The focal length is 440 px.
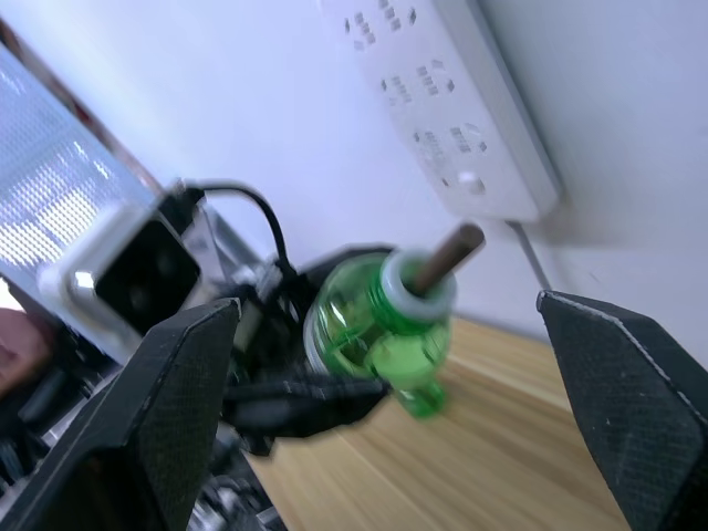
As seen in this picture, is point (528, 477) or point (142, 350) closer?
point (142, 350)

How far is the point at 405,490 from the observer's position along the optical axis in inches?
16.59

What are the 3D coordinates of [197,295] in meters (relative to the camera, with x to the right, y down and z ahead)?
(-0.067, 0.013, 0.184)

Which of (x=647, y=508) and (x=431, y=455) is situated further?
(x=431, y=455)

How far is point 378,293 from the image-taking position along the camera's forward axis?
131 millimetres

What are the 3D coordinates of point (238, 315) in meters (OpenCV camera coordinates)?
(-0.028, 0.012, 0.105)

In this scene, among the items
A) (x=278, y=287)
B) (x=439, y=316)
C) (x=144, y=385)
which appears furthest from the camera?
(x=278, y=287)

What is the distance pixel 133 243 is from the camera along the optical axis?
0.526 feet

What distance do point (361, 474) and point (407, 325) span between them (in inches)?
15.60

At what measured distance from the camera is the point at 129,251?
0.159m

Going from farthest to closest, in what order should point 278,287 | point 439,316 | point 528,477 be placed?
point 528,477 > point 278,287 > point 439,316

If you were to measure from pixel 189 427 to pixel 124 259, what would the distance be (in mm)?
106

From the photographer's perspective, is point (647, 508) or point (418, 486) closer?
point (647, 508)

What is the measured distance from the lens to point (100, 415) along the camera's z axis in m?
0.061

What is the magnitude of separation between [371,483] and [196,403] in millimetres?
428

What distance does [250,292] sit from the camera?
0.192 meters

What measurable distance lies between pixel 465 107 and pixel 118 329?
0.199 m

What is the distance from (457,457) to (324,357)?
0.327 meters

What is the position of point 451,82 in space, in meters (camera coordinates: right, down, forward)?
(0.052, -0.098, 0.228)

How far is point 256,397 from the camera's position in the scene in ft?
0.526

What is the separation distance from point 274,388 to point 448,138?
18.5 cm

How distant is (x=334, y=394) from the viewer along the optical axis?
0.135 meters

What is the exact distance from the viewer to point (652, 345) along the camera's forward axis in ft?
0.228
